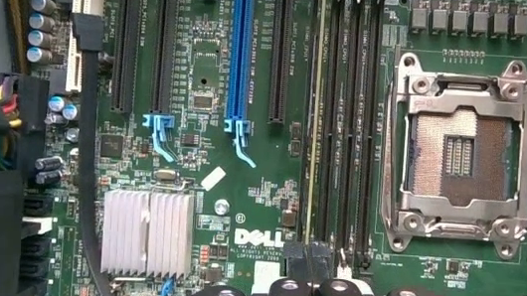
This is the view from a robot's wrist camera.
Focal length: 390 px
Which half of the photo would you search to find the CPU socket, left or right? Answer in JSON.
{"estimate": "right"}
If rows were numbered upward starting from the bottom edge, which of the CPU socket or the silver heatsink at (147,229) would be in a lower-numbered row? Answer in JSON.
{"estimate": "the silver heatsink"}
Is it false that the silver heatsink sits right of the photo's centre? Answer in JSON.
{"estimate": "yes"}
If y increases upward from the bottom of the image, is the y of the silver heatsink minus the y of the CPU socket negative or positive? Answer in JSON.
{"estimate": "negative"}
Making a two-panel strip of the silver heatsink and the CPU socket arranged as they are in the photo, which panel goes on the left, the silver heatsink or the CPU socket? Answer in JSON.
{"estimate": "the silver heatsink"}
